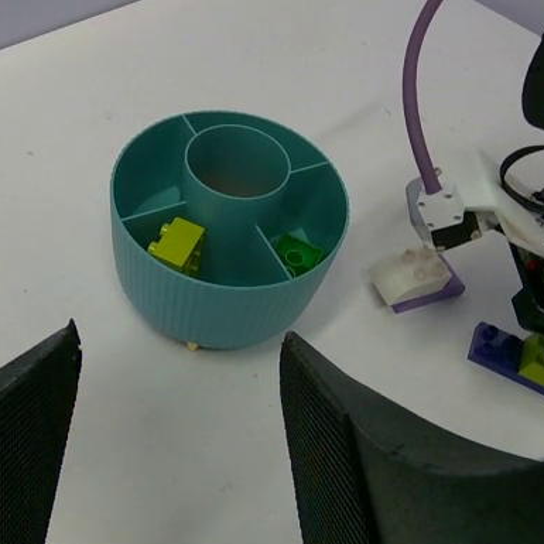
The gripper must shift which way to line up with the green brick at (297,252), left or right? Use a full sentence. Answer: For alignment with the green brick at (297,252), the direction of travel is right.
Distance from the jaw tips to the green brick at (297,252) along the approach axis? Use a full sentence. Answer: The axial distance from the jaws to the green brick at (297,252) is 17.2 centimeters.
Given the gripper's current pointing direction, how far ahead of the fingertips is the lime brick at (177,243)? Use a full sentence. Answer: Only counting the approach direction, the lime brick at (177,243) is forward of the fingertip plane by 13.6 centimeters.
